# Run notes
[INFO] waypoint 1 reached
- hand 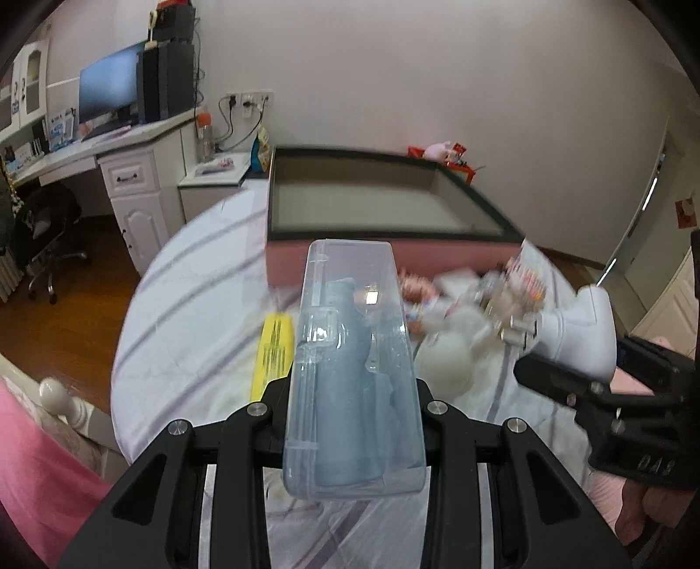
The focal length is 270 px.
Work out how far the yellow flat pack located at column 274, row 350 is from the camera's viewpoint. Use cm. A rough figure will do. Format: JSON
{"result_cm": 18}
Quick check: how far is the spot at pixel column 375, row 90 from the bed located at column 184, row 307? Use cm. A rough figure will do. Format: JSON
{"result_cm": 136}
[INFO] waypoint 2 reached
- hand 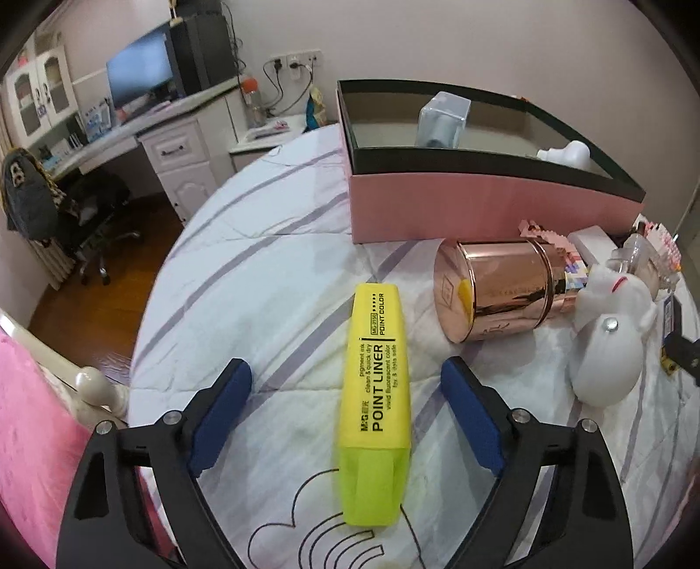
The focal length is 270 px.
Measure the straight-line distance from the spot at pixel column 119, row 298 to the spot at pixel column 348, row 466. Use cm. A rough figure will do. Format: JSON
{"result_cm": 157}
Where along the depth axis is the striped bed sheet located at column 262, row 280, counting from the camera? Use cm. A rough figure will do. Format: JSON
{"result_cm": 14}
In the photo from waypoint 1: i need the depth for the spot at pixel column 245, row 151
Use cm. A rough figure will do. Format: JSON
{"result_cm": 124}
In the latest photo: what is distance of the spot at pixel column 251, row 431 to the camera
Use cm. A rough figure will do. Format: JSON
{"result_cm": 9}
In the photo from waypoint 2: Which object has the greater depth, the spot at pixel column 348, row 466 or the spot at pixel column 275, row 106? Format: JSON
{"result": "spot at pixel column 275, row 106"}
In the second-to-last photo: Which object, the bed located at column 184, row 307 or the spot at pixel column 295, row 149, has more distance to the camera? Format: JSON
{"result": "spot at pixel column 295, row 149"}
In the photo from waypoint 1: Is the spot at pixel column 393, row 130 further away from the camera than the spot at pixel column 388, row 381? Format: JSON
{"result": true}
